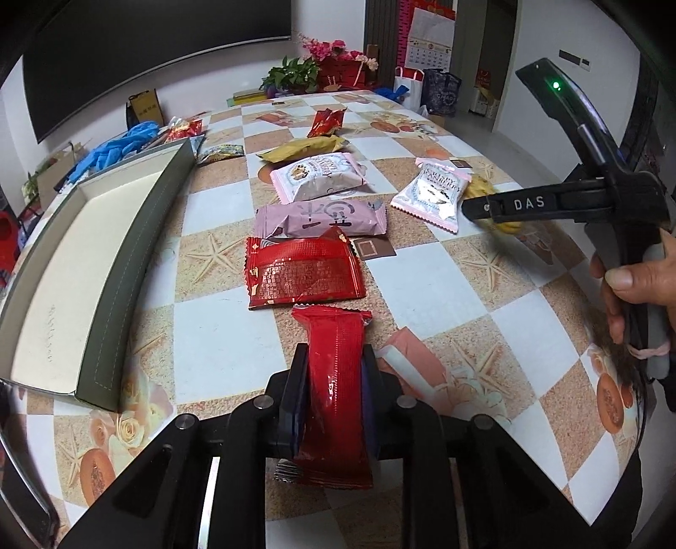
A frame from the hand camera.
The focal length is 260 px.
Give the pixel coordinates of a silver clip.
not visible
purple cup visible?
no
